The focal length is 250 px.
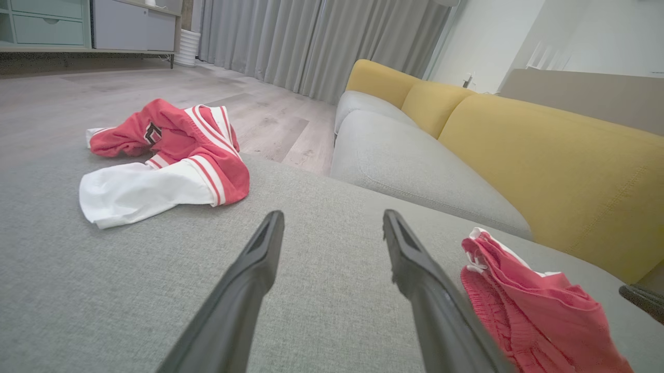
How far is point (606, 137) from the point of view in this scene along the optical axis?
0.642m

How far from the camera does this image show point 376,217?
36.5 centimetres

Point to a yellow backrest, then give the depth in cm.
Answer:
(545, 156), 79.5 cm

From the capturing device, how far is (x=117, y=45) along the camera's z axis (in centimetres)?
174.3

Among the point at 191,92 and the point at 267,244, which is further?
the point at 191,92

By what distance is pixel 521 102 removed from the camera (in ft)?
3.603

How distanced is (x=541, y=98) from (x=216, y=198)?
168.6 centimetres

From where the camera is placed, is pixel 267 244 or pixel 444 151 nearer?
pixel 267 244

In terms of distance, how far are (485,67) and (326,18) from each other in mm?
2166

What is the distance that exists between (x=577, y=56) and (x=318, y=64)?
273.7 centimetres

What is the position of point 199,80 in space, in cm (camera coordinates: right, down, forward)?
(-127.8, -114.3, 240.8)

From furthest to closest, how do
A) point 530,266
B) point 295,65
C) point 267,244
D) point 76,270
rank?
point 295,65
point 530,266
point 76,270
point 267,244

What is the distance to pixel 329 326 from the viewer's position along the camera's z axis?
0.656 ft

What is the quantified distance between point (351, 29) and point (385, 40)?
45.4 centimetres

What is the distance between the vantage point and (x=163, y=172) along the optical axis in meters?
0.242

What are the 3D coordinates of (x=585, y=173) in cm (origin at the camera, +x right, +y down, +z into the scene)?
(68.2, -6.7, 65.4)

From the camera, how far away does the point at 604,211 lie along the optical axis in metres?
0.597

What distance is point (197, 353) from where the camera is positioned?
0.052 m
